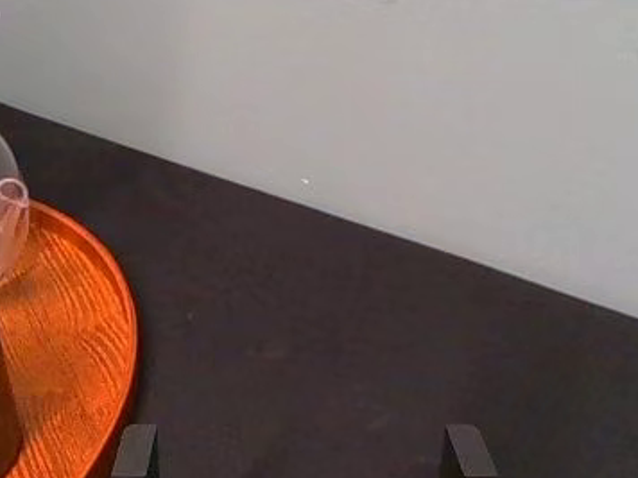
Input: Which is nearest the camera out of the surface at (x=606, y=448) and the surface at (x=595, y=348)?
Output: surface at (x=606, y=448)
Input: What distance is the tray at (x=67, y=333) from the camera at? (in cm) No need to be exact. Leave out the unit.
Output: 35
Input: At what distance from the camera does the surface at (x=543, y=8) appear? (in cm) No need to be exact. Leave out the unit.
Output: 35
